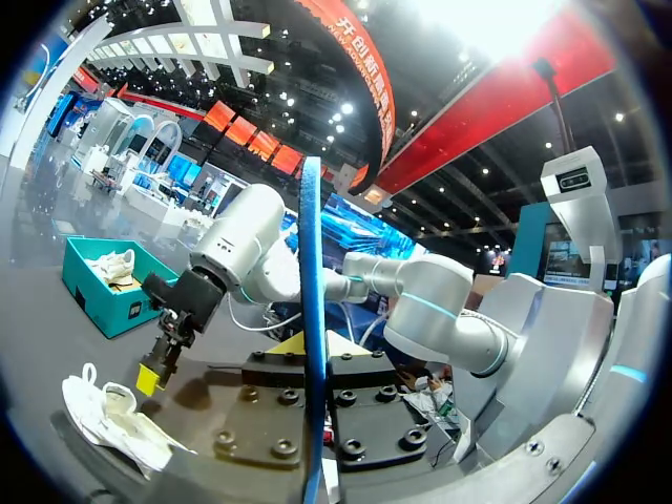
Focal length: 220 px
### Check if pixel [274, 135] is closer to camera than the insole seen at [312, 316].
no

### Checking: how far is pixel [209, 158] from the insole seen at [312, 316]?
approx 7.66 m

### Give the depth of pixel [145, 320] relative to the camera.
Around 0.49 m.

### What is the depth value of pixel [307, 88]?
The depth is 4.50 m.

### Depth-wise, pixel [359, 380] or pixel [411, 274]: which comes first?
Pixel [359, 380], it seems.

